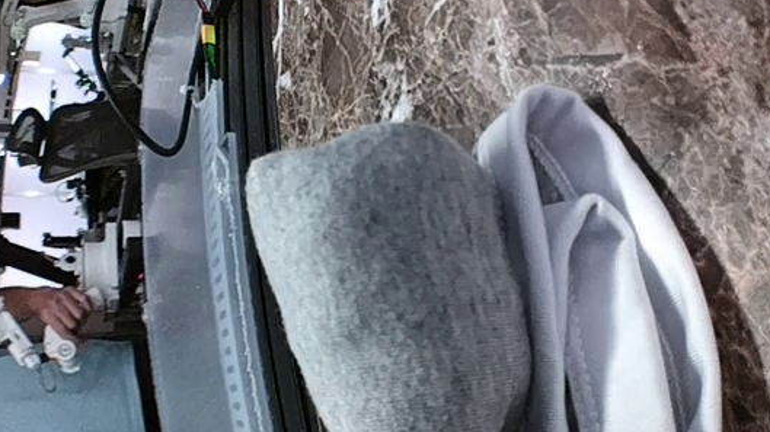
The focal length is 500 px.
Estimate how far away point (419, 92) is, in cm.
13.3
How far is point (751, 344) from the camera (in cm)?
6.6
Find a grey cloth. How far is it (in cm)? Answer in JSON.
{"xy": [393, 339], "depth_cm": 6.8}
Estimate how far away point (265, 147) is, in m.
0.231
